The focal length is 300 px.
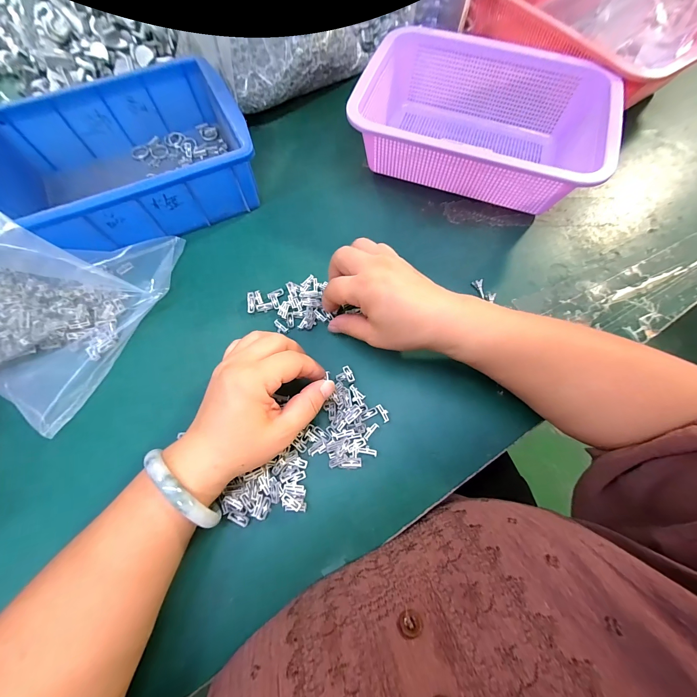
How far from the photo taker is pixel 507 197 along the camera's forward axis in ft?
1.096

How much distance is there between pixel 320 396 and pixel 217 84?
0.352 m

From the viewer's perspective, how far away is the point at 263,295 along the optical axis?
30.9cm

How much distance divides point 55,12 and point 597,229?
2.419ft

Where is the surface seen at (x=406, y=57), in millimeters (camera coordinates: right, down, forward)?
(71, -352, 359)

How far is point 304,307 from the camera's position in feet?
0.977

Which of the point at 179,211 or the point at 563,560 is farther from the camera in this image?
the point at 179,211

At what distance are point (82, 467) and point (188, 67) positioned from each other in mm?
433

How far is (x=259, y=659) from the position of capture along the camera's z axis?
0.584ft

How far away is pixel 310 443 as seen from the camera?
0.254m

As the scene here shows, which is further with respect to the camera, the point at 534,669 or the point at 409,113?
the point at 409,113

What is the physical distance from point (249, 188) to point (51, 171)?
10.16 inches

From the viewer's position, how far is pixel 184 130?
381 millimetres

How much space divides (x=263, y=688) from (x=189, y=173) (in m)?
0.381

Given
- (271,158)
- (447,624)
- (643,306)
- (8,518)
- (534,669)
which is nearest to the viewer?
(534,669)

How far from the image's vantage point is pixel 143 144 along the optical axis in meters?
0.373

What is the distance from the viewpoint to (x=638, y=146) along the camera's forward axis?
1.266ft

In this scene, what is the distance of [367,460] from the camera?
0.822 feet

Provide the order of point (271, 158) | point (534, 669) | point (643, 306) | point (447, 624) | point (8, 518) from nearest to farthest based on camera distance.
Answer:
point (534, 669)
point (447, 624)
point (8, 518)
point (643, 306)
point (271, 158)

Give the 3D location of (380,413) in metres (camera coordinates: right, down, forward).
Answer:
(0.028, 0.057, 0.262)

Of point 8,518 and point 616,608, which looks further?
point 8,518

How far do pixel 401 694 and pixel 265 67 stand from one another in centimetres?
56.8

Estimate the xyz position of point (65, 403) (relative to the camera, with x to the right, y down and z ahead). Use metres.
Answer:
(-0.244, 0.048, 0.256)
